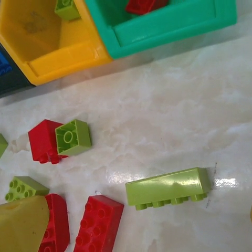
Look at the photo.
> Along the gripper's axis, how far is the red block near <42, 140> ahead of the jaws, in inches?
5.3
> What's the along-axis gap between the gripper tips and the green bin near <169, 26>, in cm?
13.2
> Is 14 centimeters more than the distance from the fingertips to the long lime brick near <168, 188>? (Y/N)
Y
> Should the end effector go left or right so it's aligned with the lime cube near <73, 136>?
left
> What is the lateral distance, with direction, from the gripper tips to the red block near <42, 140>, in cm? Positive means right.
-11.9
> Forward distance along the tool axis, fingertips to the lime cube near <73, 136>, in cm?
13.0
